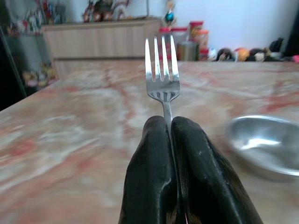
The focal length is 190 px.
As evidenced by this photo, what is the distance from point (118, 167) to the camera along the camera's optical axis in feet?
0.869

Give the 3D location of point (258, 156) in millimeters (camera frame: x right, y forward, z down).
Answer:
(148, 257, 63)

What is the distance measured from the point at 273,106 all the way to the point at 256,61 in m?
1.053

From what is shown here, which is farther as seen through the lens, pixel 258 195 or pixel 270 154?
pixel 270 154

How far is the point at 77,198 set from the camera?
0.728 ft

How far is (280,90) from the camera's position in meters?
0.490

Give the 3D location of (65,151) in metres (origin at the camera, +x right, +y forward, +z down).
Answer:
(-0.134, 0.301, 0.066)

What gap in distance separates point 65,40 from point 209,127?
959mm

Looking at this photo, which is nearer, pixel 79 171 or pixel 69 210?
pixel 69 210

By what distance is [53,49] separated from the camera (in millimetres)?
1044

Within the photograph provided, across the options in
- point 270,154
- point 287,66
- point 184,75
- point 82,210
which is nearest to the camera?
point 82,210

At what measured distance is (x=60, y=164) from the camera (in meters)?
0.275

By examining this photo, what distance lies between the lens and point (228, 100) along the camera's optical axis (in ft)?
1.473

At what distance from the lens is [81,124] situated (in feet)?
1.225

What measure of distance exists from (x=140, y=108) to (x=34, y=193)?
0.842ft

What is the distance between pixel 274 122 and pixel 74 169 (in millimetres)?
297

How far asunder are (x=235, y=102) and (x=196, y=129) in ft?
1.333

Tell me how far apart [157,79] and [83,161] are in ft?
0.673

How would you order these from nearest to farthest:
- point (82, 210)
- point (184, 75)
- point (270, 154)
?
1. point (82, 210)
2. point (270, 154)
3. point (184, 75)

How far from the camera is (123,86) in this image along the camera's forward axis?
1.866ft

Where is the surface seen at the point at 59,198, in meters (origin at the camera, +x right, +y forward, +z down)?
(-0.107, 0.223, 0.105)

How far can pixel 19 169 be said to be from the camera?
0.271m

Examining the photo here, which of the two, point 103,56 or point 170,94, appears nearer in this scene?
point 170,94
